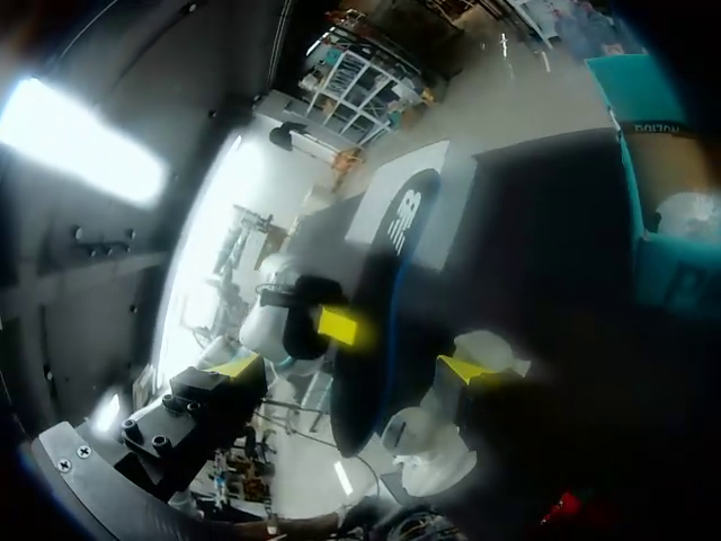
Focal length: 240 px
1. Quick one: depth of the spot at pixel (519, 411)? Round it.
2in.
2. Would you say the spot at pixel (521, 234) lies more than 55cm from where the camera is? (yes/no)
no
